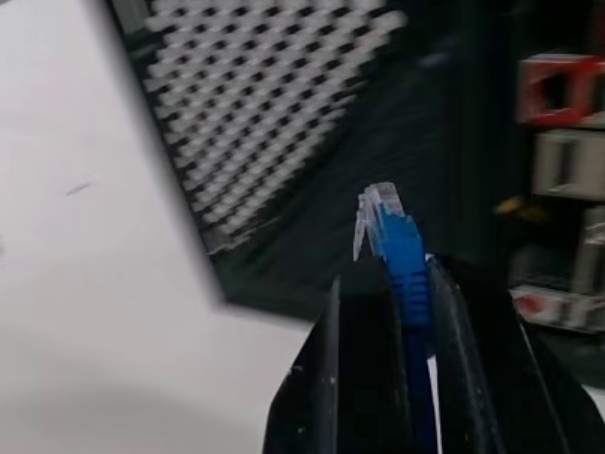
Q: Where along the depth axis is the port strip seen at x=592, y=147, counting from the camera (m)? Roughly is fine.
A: That's 0.16 m.
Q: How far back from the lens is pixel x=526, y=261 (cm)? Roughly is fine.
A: Approximately 19 cm.
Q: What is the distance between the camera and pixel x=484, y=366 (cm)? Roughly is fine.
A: That's 7 cm.
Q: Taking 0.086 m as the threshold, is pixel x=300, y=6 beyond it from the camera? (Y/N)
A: Y
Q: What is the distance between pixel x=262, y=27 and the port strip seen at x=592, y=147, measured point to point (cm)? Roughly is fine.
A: I get 10 cm.
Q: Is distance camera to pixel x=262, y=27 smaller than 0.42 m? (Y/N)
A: Y
